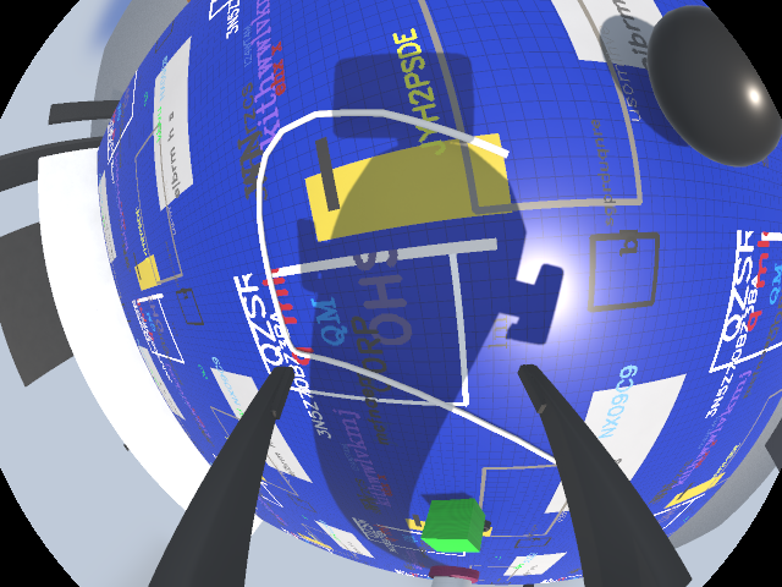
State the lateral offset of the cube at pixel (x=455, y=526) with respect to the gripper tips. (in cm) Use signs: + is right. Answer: 4
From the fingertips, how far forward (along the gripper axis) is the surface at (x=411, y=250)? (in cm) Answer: 4
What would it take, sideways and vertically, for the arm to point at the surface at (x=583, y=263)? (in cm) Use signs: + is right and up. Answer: 8, 4
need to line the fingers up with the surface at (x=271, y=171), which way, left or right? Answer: left
